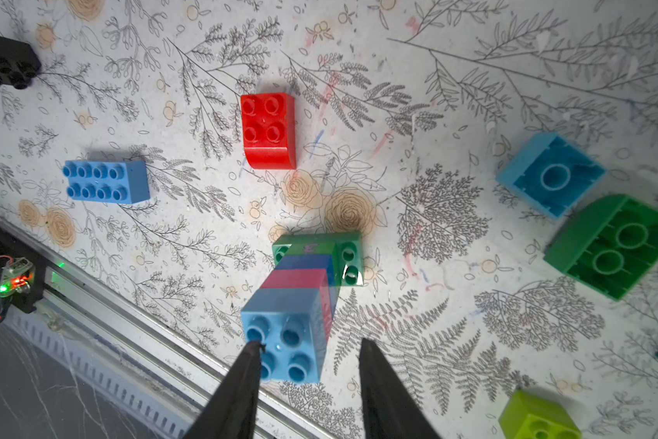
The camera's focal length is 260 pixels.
end effector to the light blue brick at [102, 182] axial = 13.7 centimeters
end effector to the curved green brick at [343, 245] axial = 8.6 centimeters
the light blue brick at [102, 182] left-right relation to gripper = left
the curved green brick at [343, 245] horizontal side vs hand = right
